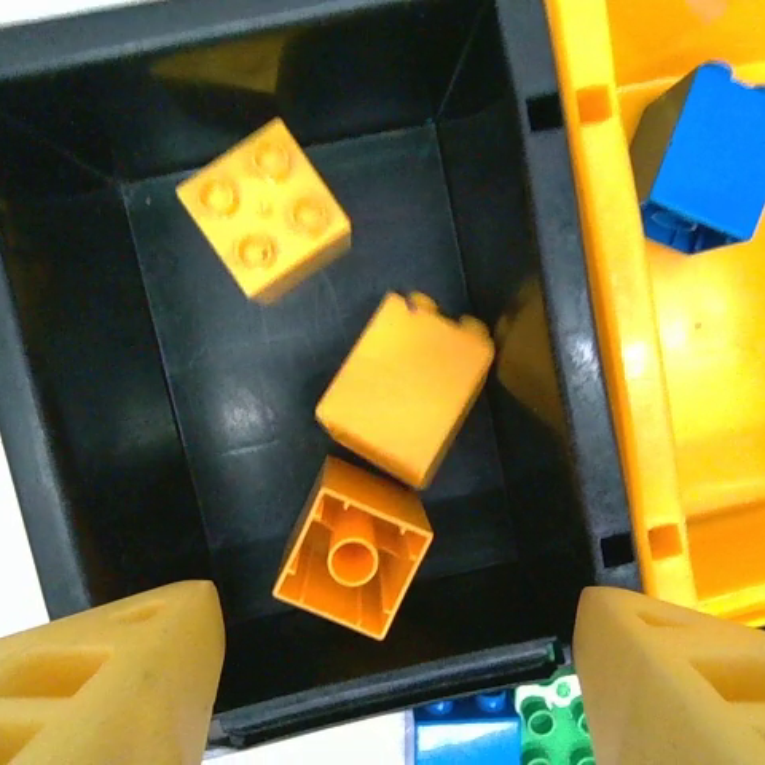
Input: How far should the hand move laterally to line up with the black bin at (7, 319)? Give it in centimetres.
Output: Around 7.5cm to the left.
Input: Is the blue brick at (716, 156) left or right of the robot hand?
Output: Right!
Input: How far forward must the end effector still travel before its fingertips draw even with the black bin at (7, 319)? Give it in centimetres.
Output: Around 4.2cm forward.
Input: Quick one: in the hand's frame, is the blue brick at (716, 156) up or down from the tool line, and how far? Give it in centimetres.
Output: Shift 5.4cm up.
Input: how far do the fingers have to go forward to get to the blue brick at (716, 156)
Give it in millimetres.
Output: 109mm forward.
